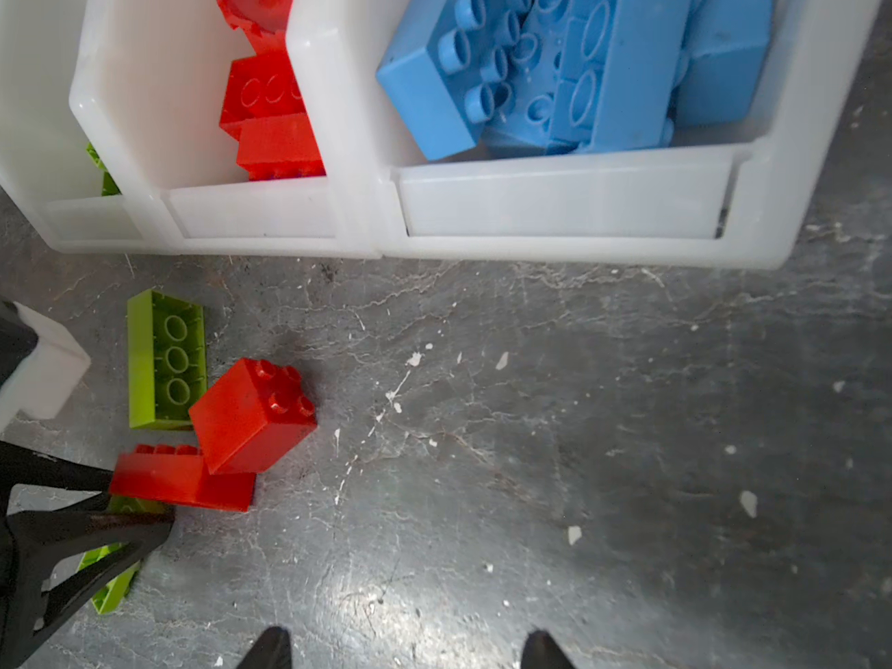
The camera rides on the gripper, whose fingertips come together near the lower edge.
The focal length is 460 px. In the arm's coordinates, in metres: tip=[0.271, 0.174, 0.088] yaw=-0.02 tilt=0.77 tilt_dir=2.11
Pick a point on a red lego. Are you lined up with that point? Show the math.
Red lego: pixel (255, 413)
Where the gripper would land if lowered vertically: (518, 578)
Offset right in the image ≈ -0.096 m
Offset up in the image ≈ 0.055 m
Image right, in the arm's axes = (cos(yaw), sin(yaw)) = (cos(-0.02), sin(-0.02)) = (1.000, -0.020)
Image up, in the arm's axes = (-sin(yaw), cos(yaw)) = (0.020, 1.000)
Move = offset right × image right + offset up × image up = -0.096 × (1.000, -0.020) + 0.055 × (0.020, 1.000) = (-0.095, 0.057) m
Goal = tip + move = (0.271, 0.174) + (-0.095, 0.057) = (0.176, 0.231) m
Length of the move = √((-0.095)² + 0.057²) = 0.111 m
Lined up (within 0.02 m)? 0.111 ≥ 0.02, so no
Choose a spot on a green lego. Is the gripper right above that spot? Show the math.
Green lego: pixel (168, 357)
Where the gripper would land if lowered vertically: (518, 578)
Offset right in the image ≈ -0.171 m
Offset up in the image ≈ 0.088 m
Image right, in the arm's axes = (cos(yaw), sin(yaw)) = (cos(-0.02), sin(-0.02)) = (1.000, -0.020)
Image up, in the arm's axes = (-sin(yaw), cos(yaw)) = (0.020, 1.000)
Move = offset right × image right + offset up × image up = -0.171 × (1.000, -0.020) + 0.088 × (0.020, 1.000) = (-0.169, 0.091) m
Goal = tip + move = (0.271, 0.174) + (-0.169, 0.091) = (0.102, 0.265) m
Length of the move = √((-0.169)² + 0.091²) = 0.192 m
Lined up (within 0.02 m)? 0.192 ≥ 0.02, so no
